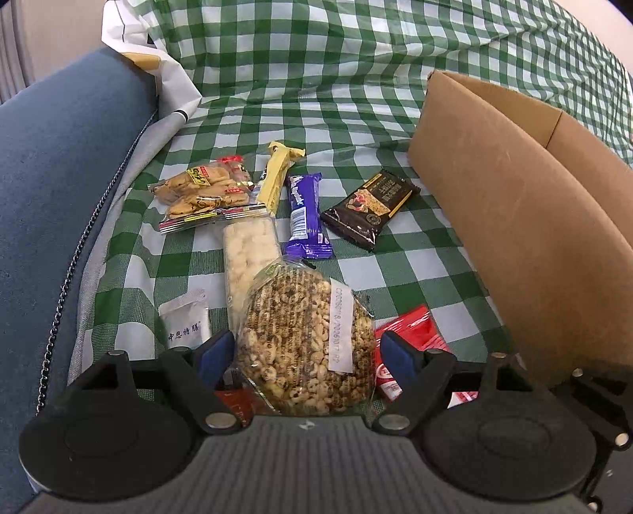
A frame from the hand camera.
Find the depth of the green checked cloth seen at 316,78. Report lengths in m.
The estimated depth of the green checked cloth seen at 316,78 from the camera is 0.444 meters.
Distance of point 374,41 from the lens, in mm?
The range from the camera to point 374,41 is 408 millimeters.
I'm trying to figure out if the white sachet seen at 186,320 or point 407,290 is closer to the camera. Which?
Measured from the camera, the closer of the white sachet seen at 186,320 and point 407,290 is the white sachet seen at 186,320.
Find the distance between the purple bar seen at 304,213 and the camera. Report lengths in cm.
From where the picture was taken, the purple bar seen at 304,213 is about 24.9 centimeters away.
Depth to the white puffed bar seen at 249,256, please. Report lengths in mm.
The distance between the lens and the white puffed bar seen at 249,256 is 206 millimeters.
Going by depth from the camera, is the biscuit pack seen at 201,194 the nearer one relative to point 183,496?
No.
